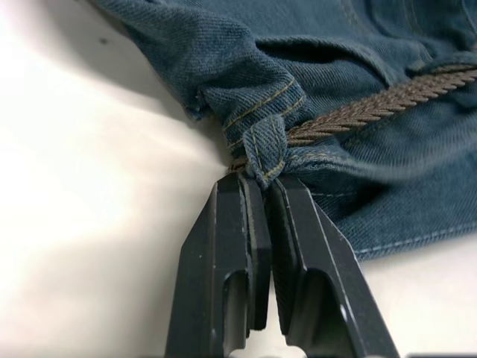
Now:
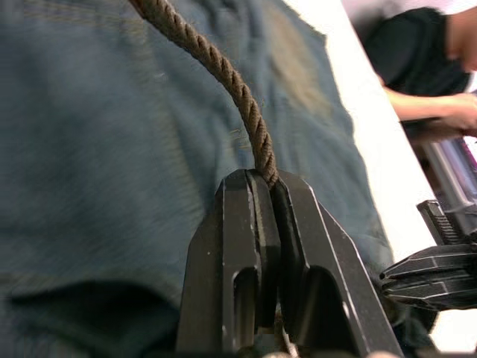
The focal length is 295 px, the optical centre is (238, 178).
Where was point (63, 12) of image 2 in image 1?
out of view
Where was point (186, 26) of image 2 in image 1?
moved
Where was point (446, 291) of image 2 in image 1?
out of view
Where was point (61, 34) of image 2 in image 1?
out of view
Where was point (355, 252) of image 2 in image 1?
on the gripper
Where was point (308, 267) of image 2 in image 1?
on the gripper
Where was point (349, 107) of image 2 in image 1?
out of view
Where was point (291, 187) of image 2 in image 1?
on the gripper
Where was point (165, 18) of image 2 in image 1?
moved
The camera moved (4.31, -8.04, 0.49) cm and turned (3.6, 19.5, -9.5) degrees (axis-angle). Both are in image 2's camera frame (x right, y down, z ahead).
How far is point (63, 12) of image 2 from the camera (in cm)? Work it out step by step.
In image 1: out of view, so can't triangulate
Depth ≈ 18.4 cm
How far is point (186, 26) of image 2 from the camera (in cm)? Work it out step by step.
In image 1: it moved, so can't triangulate
Depth ≈ 7.8 cm
